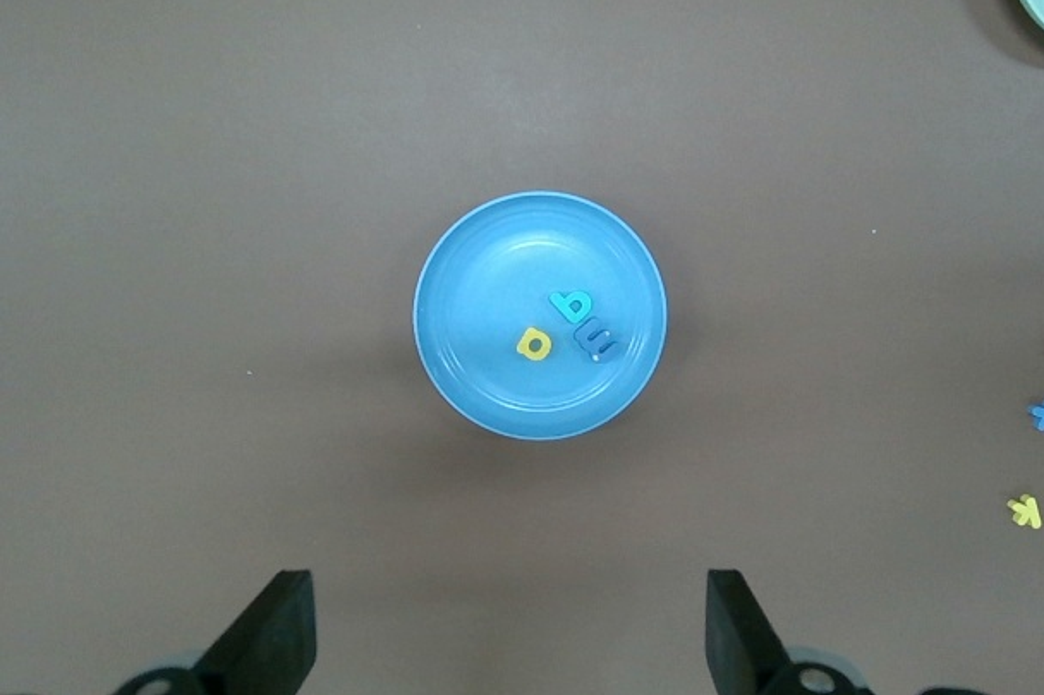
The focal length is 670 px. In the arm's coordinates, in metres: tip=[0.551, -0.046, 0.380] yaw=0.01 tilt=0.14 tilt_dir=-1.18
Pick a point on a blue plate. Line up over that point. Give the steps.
Blue plate: at (540, 309)
Going straight down, the gripper lands at: (517, 307)
Gap right in the picture ≈ 0.019 m
Gap up in the picture ≈ -0.002 m
Picture right, in the arm's axes = (cos(yaw), sin(yaw)) = (cos(0.01), sin(0.01)) = (1.000, 0.010)
Picture up, in the arm's axes = (-sin(yaw), cos(yaw)) = (-0.010, 1.000)
Move = gap right × picture right + gap up × picture up = 0.019 × (1.000, 0.010) + (-0.002) × (-0.010, 1.000) = (0.019, -0.002) m
Target = tip + move = (0.551, -0.046) + (0.019, -0.002) = (0.570, -0.048) m
Length of the move = √(0.019² + (-0.002)²) = 0.019 m
Already lined up (within 0.02 m)? 0.019 < 0.02, so yes
